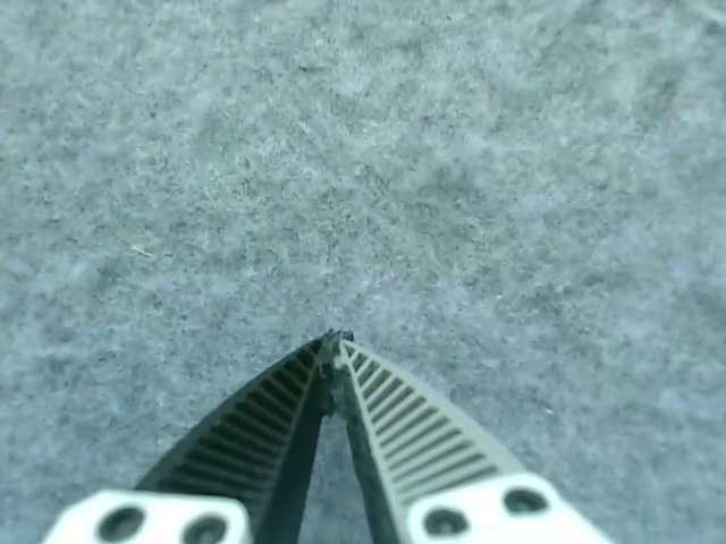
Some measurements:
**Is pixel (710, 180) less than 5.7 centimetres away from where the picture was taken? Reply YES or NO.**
NO.

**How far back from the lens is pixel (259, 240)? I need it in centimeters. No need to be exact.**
14

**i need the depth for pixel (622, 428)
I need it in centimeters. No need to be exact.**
13

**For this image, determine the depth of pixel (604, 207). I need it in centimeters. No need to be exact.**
14

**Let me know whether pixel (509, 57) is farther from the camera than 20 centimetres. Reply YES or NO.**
NO.

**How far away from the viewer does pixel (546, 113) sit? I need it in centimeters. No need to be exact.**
14

